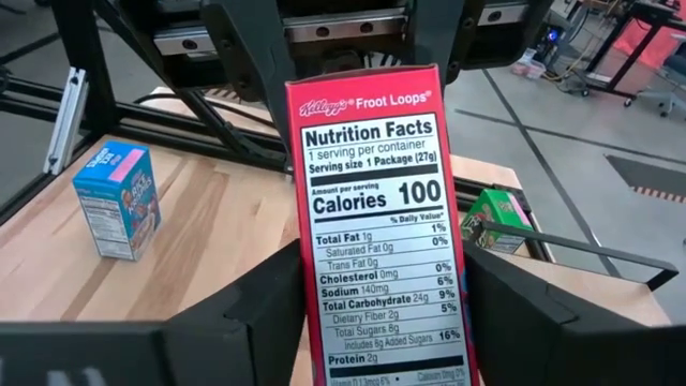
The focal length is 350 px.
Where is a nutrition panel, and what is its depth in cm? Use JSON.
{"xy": [325, 321], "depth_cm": 9.0}
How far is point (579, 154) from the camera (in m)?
2.804
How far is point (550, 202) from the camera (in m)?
2.240
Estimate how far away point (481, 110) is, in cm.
303.9
